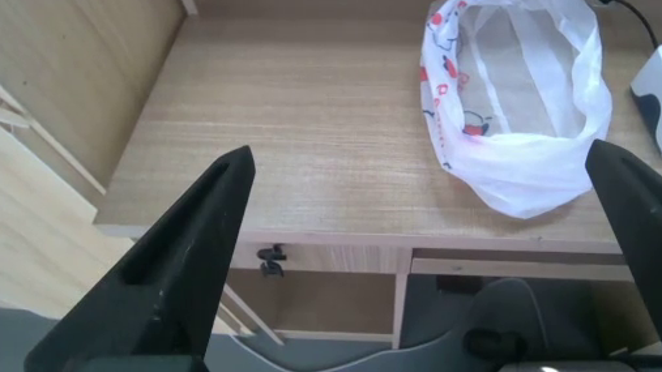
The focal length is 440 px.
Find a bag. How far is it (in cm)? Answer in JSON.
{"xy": [516, 97], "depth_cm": 51.2}
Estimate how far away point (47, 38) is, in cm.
39.4
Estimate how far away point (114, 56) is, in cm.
48.1
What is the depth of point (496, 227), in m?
0.421
